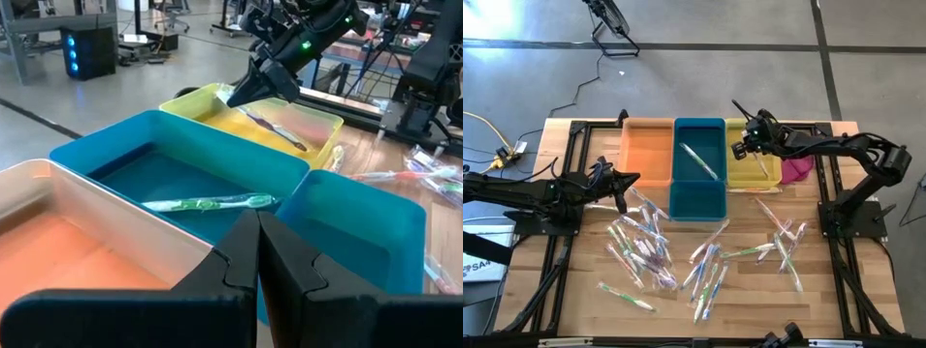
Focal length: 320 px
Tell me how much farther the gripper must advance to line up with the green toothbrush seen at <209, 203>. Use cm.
roughly 25.9 centimeters
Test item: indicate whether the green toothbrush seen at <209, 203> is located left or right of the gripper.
left
